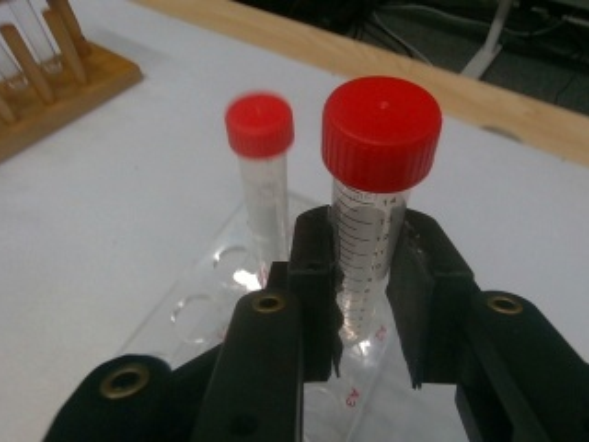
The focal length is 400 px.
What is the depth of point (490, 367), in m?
0.061
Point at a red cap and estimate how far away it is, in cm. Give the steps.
Position in the image: (381, 113)
Opposite edges: (323, 135), (438, 135)
Apparent span = 438 - 323 = 115 px
Actual span ~ 1.9 cm
Depth = focal length * actual span / apparent span = 400 * 1.9 / 115 = 6.6 cm
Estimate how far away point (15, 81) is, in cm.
30.7
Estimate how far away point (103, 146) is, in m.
0.293
